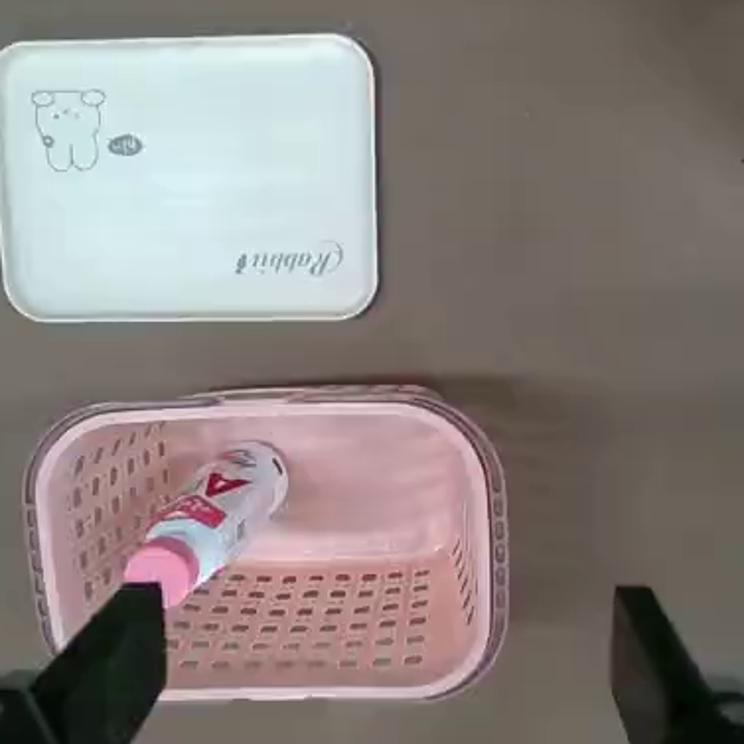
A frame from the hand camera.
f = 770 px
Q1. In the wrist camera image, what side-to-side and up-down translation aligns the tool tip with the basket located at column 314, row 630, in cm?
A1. left: 8.5 cm; down: 20.5 cm

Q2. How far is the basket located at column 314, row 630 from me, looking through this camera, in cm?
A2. 55.7 cm

